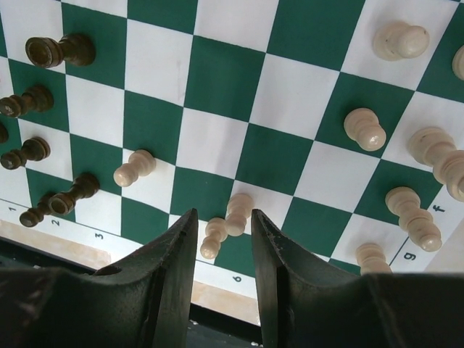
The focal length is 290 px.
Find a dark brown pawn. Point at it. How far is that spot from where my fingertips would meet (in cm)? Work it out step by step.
Where the fingertips would meet: pixel (224, 214), depth ~ 14.9 cm
Dark brown pawn: pixel (85, 185), depth ~ 18.7 cm
Ahead = object depth - fingertip depth = 18.7 - 14.9 = 3.8 cm
Right of the fingertips ~ -9.3 cm
Down from the fingertips ~ -1.4 cm
Distance = sqrt(ahead**2 + right**2 + down**2) = sqrt(3.8**2 + (-9.3)**2 + (-1.4)**2) = 10.1 cm
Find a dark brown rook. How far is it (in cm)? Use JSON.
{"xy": [32, 215], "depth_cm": 18.9}
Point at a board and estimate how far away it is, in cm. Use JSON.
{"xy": [237, 90], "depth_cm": 15.0}
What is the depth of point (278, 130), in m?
0.156
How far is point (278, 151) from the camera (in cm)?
16.2
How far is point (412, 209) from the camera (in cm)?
14.0
